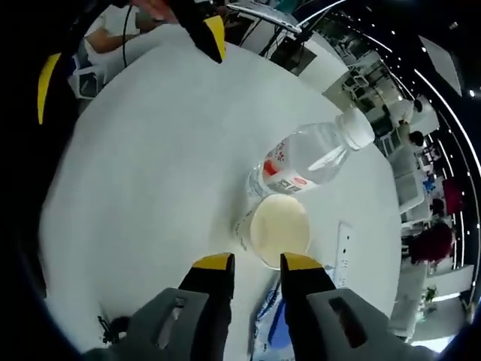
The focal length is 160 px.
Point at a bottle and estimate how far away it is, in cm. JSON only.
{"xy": [312, 162], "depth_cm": 13.3}
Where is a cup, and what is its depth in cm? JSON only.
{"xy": [279, 229], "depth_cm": 15.4}
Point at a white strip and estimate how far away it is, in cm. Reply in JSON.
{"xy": [342, 256], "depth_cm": 28.7}
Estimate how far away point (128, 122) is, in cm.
18.3
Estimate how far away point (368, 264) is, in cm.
32.7
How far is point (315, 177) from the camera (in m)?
0.139
